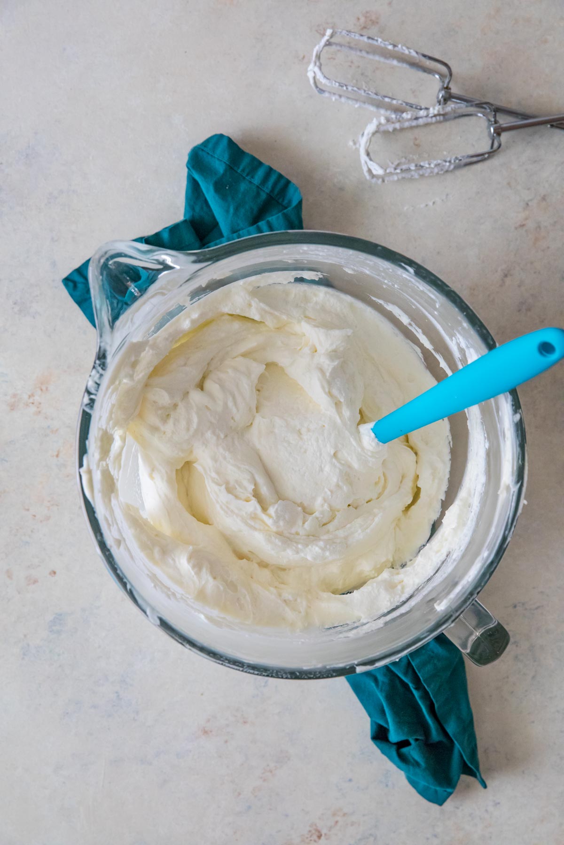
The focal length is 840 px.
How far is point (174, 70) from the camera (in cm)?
49.1
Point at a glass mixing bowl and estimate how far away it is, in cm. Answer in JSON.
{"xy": [442, 346], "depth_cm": 46.7}
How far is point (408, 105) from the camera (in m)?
0.481
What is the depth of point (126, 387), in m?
0.428
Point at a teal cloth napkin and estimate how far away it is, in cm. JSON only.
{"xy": [428, 672], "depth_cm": 48.5}
